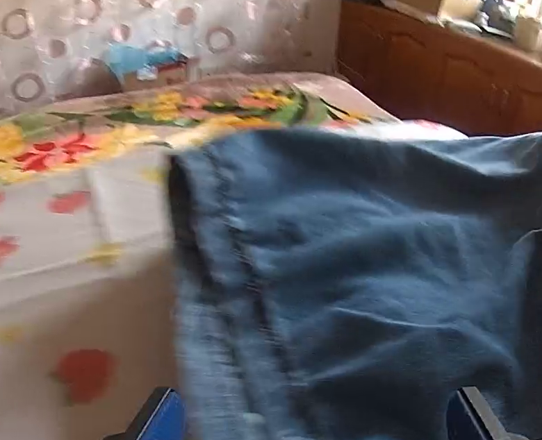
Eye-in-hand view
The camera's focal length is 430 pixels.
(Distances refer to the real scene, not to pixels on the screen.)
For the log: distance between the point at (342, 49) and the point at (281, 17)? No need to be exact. Approximately 0.4 meters.
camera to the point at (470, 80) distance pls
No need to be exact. That's 1.4 meters.
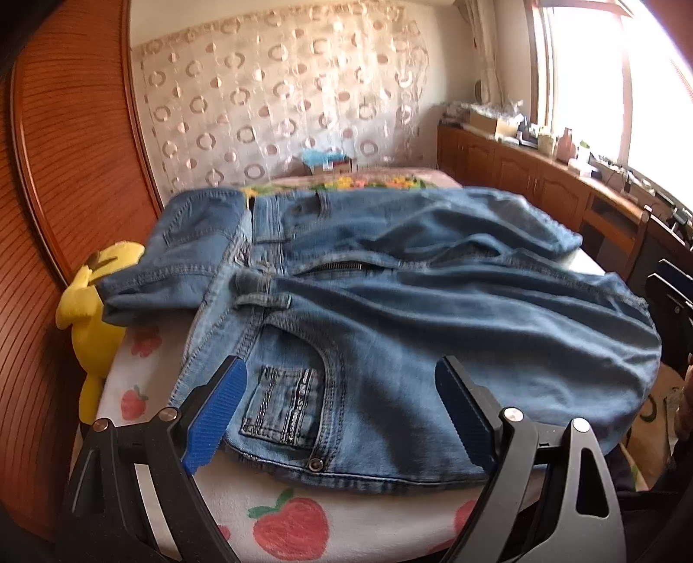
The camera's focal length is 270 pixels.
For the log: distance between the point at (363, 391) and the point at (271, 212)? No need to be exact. Approximately 0.3 meters.
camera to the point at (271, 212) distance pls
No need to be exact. That's 0.4 meters.
